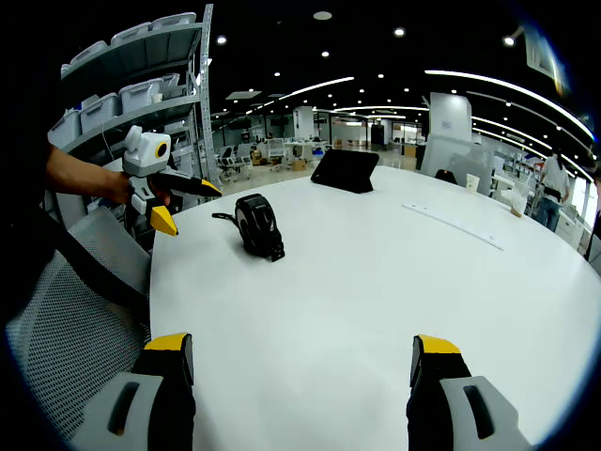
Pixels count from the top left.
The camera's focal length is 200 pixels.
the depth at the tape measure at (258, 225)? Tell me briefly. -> Somewhere near 286 millimetres.
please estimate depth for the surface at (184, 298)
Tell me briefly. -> Close to 226 millimetres.
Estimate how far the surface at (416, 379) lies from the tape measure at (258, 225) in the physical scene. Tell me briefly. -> Around 264 millimetres.
